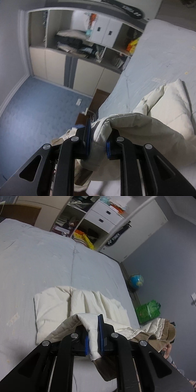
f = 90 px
1. what is distance of the jacket near (x=58, y=304) to the camera
[feet] Tell me briefly.
1.1 ft, roughly.
2. What is the distance between the grey bed near (x=27, y=264) and the jacket near (x=58, y=304), measured point to point? [feet] Tell me briefly.
Approximately 1.0 ft.
3. Of the grey bed near (x=27, y=264) and the surface at (x=69, y=221), is the latter farther from the camera?
yes
4. I want to know how far the surface at (x=89, y=281) is from the camera. [feet] Tell me briefly.
2.0 ft.
5. Of the two, the surface at (x=90, y=342) and the surface at (x=134, y=236), which one is farther back? Tell me briefly.
The surface at (x=134, y=236), I'd say.
6. Please tell me the depth of the surface at (x=157, y=290) as seen from the camera. [feet] Tell me briefly.
5.0 ft or so.
7. is the camera less than 3 ft away from the surface at (x=63, y=229)
no
8. Give me the depth of the surface at (x=130, y=265). [feet] Tell me briefly.
7.3 ft or so.
